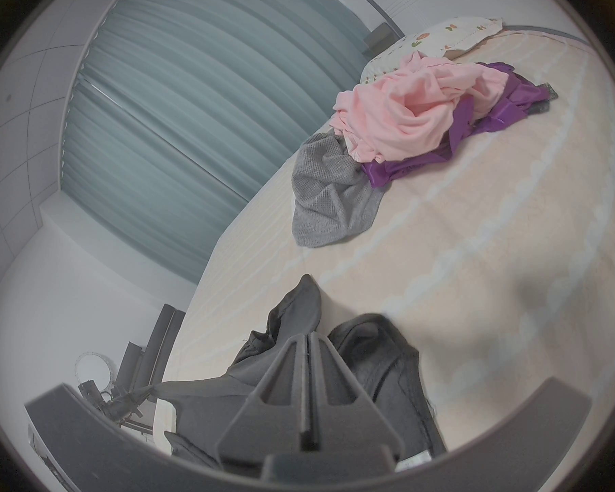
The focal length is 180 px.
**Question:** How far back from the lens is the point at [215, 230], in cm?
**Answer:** Approx. 165.1 cm.

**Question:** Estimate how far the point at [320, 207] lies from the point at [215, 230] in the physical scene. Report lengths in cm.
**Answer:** Approx. 170.2 cm.

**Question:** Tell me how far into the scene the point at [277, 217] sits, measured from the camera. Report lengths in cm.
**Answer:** Approx. 50.6 cm.

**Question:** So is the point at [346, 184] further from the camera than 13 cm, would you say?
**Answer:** Yes.

